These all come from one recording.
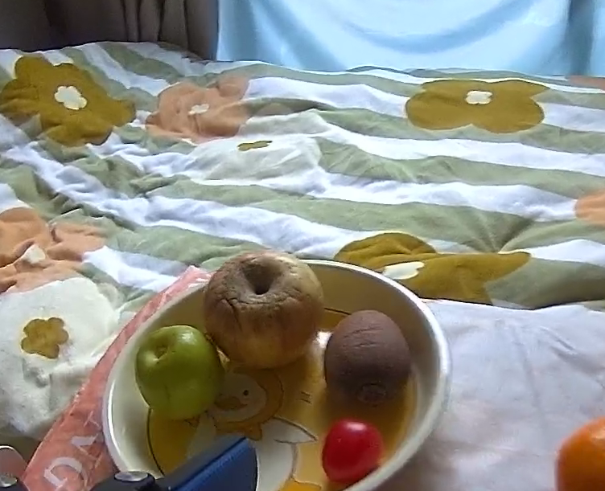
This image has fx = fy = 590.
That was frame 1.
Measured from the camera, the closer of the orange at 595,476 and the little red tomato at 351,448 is the orange.
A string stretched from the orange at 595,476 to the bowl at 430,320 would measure 136mm.
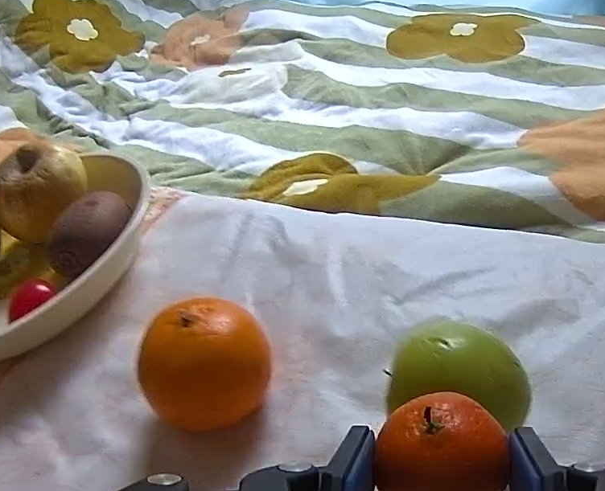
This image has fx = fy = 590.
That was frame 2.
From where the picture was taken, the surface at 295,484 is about 104mm away.
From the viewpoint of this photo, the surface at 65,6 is 1291mm away.
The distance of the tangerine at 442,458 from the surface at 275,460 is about 127mm.
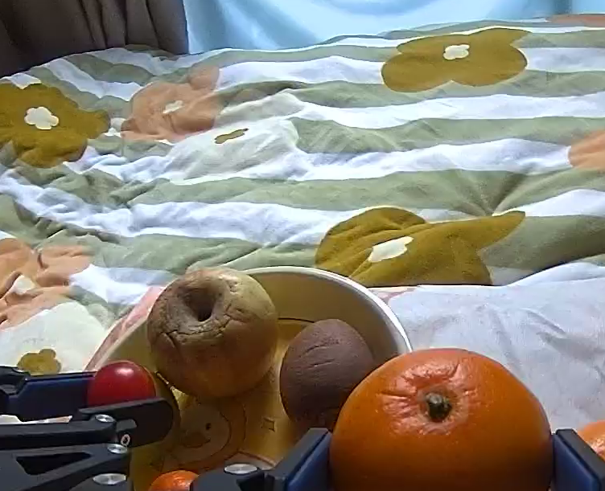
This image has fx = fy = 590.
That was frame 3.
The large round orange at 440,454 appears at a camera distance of 114mm.
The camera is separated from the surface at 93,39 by 1507mm.
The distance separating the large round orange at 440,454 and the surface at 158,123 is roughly 1173mm.
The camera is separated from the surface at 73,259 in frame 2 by 339mm.
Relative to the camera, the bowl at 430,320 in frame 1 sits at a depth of 338mm.
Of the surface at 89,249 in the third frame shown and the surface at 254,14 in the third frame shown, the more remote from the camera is the surface at 254,14 in the third frame shown.
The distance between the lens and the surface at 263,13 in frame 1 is 1616mm.
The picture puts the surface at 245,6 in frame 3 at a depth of 1560mm.
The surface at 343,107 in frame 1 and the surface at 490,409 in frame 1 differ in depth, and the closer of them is the surface at 490,409 in frame 1.
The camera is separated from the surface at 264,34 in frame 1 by 1650mm.
